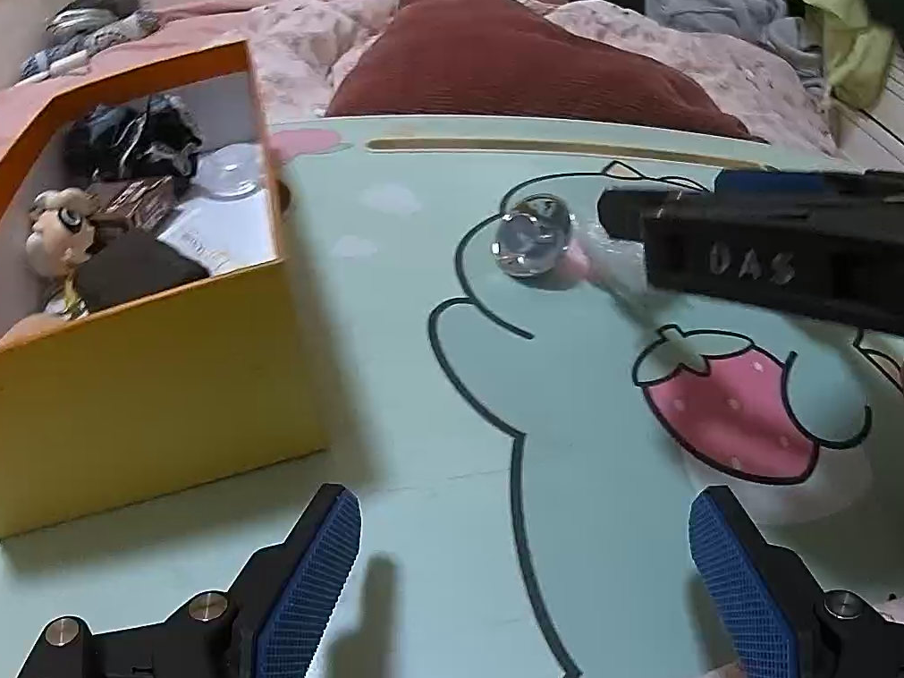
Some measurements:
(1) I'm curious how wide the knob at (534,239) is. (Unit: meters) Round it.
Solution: Roughly 0.03 m.
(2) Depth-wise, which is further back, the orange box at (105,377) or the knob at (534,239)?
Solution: The knob.
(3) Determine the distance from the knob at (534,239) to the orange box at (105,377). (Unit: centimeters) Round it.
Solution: Roughly 15 cm.
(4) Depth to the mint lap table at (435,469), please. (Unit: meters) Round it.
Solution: Roughly 0.15 m.
